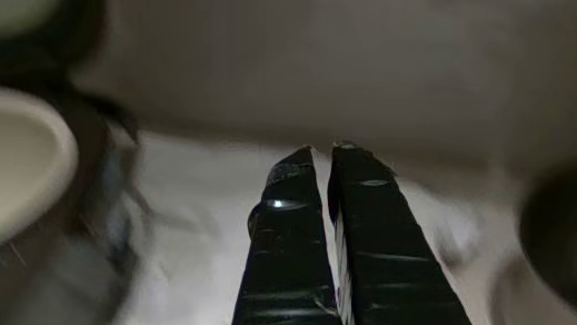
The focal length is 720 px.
Q: How much greater is the camera distance to the spot at pixel column 298, row 88 than to the spot at pixel column 3, row 67, in cm? No need to be exact. Tell me briefly.
A: Looks like 17 centimetres.
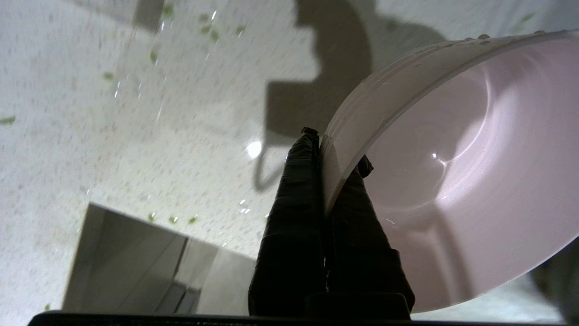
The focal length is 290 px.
Q: How much greater is the camera distance to the spot at pixel column 64, row 291 than to the spot at pixel column 258, row 98, in cm? No need to be exact. Tell me briefly.
A: Looks like 4 centimetres.
